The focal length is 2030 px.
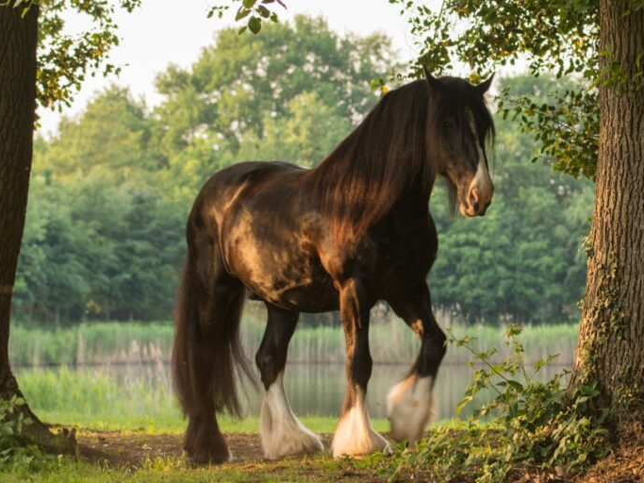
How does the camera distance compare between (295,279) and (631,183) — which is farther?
(295,279)

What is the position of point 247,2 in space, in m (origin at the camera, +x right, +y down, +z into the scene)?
(-0.33, -1.07, 9.08)

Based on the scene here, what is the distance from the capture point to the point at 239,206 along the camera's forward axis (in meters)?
15.5

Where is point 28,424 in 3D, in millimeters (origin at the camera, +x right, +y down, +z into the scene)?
(-1957, 1218, 13554)

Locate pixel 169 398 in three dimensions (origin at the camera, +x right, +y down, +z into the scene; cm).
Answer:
(-228, 234, 3029)

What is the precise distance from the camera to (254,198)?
50.2 feet

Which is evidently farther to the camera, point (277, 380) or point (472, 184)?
point (277, 380)

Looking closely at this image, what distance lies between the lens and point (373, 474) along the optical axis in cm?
1122

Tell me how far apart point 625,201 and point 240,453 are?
637 cm

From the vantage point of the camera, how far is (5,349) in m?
14.0

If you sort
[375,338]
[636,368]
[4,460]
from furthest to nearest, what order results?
[375,338], [4,460], [636,368]

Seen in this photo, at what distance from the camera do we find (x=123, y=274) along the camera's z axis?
7978 cm

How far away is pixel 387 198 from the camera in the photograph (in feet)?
41.4

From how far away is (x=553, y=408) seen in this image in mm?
10754

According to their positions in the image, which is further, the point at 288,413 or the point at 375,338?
the point at 375,338

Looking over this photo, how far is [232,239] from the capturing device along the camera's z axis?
604 inches

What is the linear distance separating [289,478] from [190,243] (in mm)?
5399

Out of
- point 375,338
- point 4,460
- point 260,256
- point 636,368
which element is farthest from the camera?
point 375,338

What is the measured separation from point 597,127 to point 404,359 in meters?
33.5

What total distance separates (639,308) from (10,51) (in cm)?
552

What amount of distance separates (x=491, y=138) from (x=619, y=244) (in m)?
1.82

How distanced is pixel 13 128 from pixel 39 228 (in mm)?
57176

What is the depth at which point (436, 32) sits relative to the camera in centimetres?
1640
